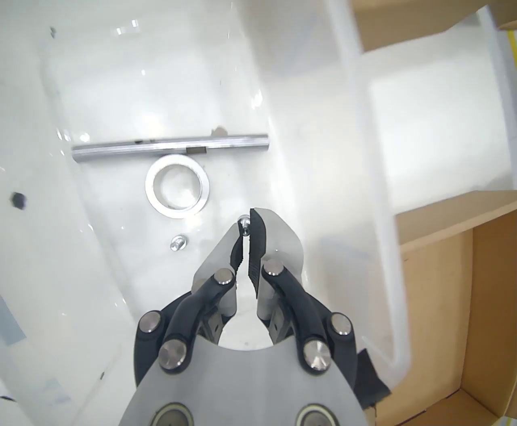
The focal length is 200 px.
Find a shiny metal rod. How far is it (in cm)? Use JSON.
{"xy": [178, 145], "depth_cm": 16.1}
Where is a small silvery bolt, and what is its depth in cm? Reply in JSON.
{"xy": [178, 243], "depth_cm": 17.5}
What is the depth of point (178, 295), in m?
0.184
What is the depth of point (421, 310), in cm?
22.4
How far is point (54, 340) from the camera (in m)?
0.166
